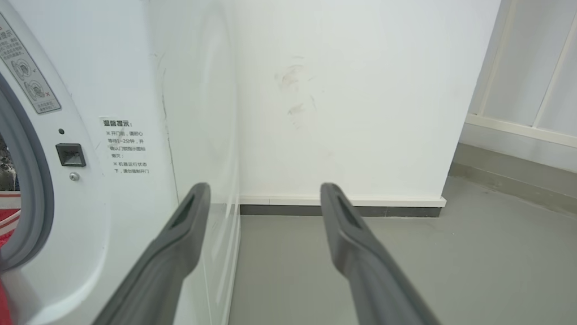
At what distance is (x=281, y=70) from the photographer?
808 millimetres

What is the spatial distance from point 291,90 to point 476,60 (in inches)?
20.32

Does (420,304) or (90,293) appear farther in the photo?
(90,293)

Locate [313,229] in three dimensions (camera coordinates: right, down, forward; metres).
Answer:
(0.081, 0.224, 0.936)

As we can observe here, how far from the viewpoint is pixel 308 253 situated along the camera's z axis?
2.730 feet

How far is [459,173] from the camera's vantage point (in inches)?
52.55

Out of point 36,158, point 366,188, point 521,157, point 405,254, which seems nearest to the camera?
point 36,158

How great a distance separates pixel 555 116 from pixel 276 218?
124.0 cm

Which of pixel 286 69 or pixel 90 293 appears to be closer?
pixel 90 293

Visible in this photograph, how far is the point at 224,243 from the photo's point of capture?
21.24 inches

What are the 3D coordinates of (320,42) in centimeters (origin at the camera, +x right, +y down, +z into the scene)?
(8.5, -32.4, 78.3)

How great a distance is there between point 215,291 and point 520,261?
90.5 centimetres

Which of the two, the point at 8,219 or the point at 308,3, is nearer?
the point at 8,219

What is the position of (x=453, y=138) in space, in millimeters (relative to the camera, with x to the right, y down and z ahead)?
(508, -74, 911)

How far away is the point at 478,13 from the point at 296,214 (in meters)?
0.773

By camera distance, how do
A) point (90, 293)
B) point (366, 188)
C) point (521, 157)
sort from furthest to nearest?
point (521, 157) → point (366, 188) → point (90, 293)

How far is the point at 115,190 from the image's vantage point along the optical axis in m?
0.233

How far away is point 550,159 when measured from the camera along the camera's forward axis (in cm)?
132.5

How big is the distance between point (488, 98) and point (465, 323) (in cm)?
107.7

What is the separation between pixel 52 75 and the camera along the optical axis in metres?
0.207

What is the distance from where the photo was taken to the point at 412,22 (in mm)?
774

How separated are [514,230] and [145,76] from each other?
47.53 inches

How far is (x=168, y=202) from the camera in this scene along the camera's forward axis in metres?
0.242
